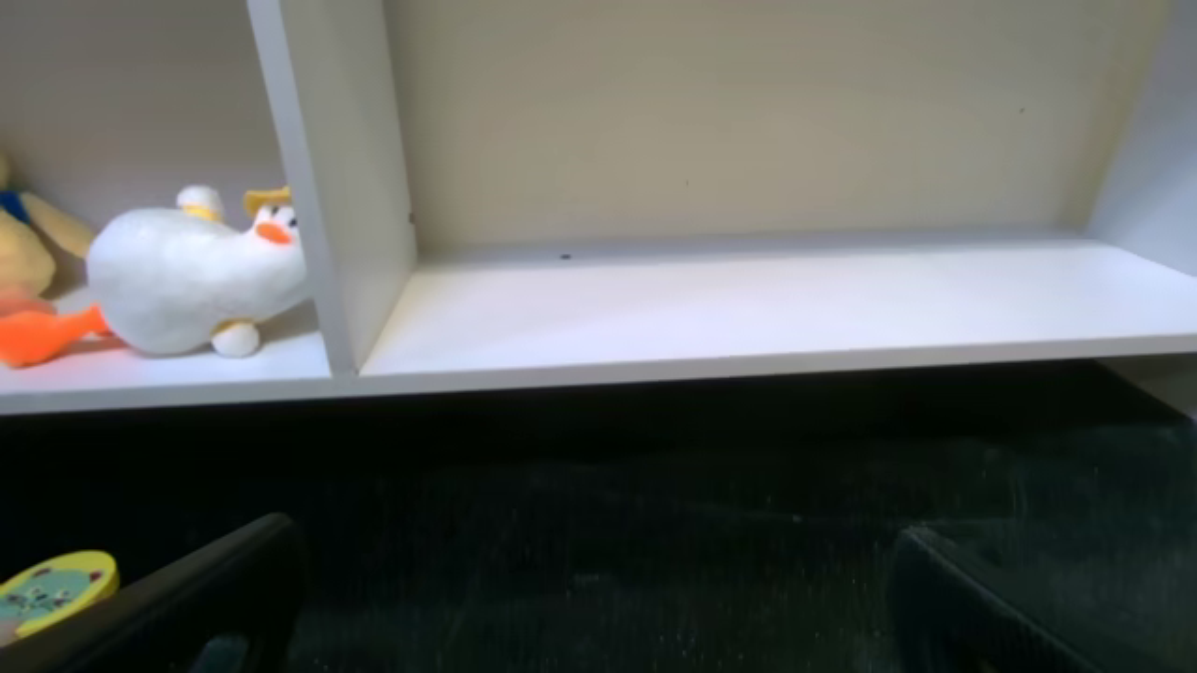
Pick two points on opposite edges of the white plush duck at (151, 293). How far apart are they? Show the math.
Physical size ≈ 7.3 cm
Opposite edges: (148, 210), (154, 352)
Size in pixels = √((154 − 148)² + (352 − 210)²) = 142 px
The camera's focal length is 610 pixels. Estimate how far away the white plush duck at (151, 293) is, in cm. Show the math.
Distance from the camera = focal length × physical size / size in pixels = 610 × 7.3 / 142 = 31.4 cm
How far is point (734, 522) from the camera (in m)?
0.336
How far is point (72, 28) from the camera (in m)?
0.385
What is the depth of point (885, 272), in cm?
42.1
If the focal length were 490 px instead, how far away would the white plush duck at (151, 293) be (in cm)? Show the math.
Distance from the camera = focal length × physical size / size in pixels = 490 × 7.3 / 142 = 25.2 cm
